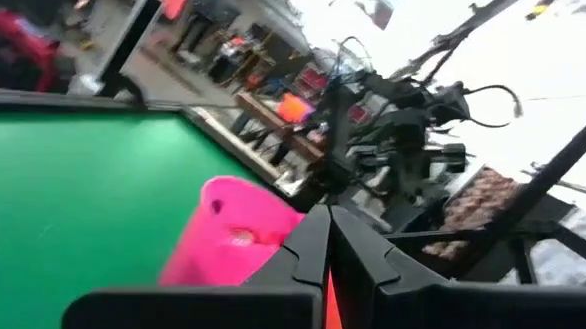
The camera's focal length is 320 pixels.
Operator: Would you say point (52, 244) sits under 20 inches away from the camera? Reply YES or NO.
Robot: YES
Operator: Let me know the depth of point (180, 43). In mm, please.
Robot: 4940 millimeters
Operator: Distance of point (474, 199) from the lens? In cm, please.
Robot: 358.5 centimeters
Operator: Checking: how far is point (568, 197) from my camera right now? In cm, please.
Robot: 268.5 centimeters
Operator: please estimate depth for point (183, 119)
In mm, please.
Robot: 767 millimeters
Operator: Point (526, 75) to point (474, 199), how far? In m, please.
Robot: 1.405 meters
